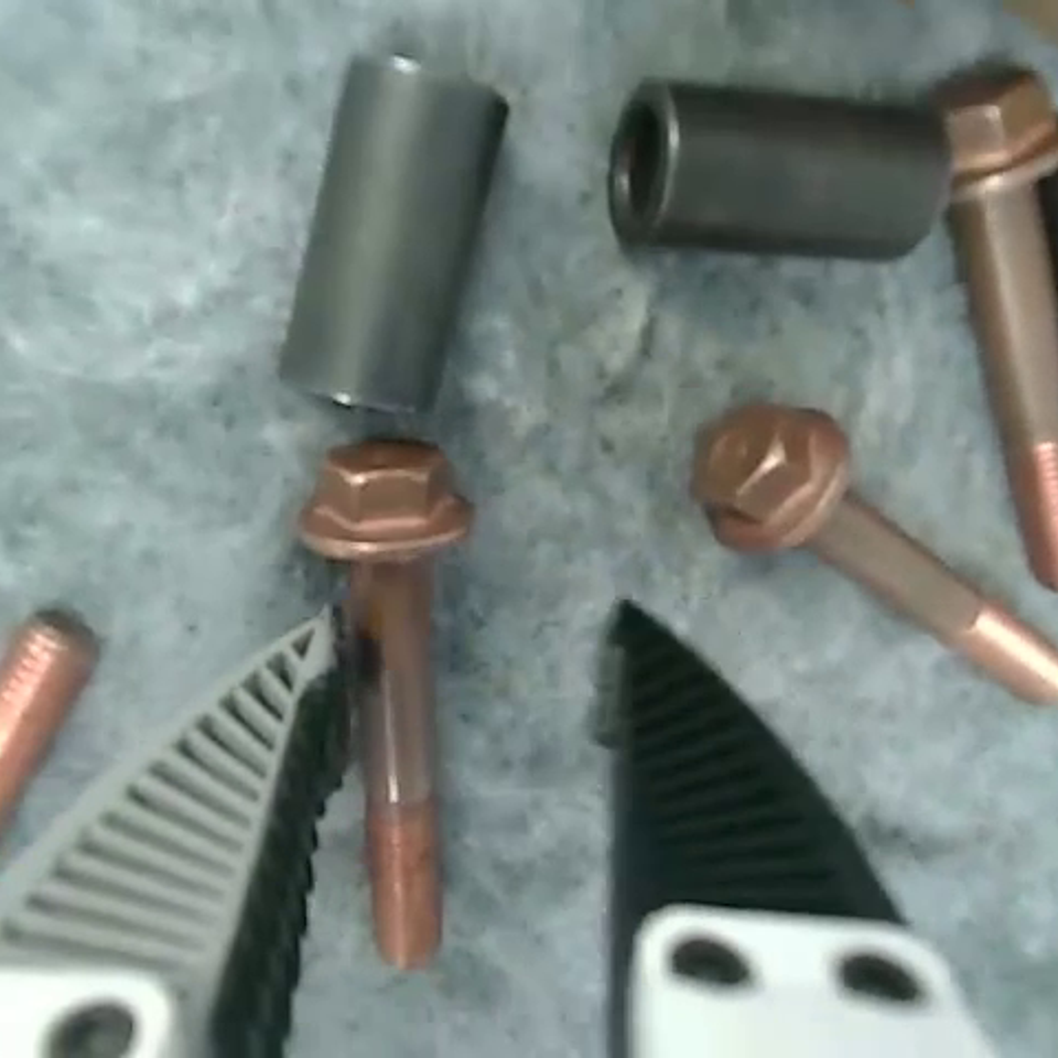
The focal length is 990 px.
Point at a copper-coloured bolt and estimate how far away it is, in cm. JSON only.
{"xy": [772, 463], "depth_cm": 12.1}
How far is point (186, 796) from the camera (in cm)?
9.6
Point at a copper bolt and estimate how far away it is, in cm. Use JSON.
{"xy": [1012, 142], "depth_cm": 11.8}
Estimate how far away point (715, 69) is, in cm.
12.2
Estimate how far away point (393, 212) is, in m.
0.106
